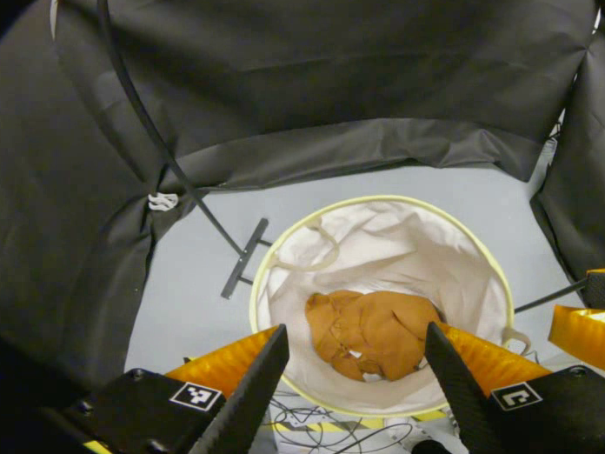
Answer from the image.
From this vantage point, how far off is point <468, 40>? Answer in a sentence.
The distance from the camera to point <468, 40> is 49.4 cm.
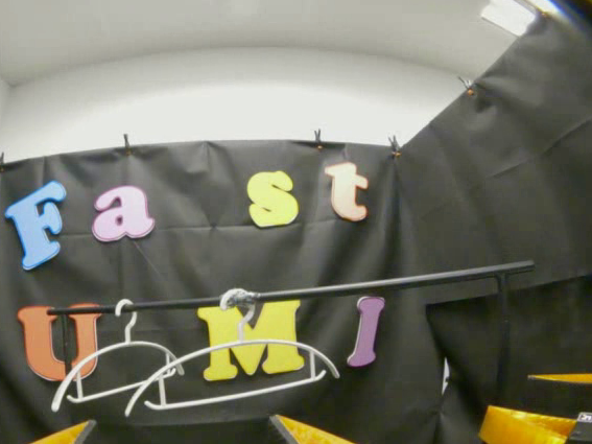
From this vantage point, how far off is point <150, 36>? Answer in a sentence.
The distance from the camera to point <150, 36> is 174.2 cm.
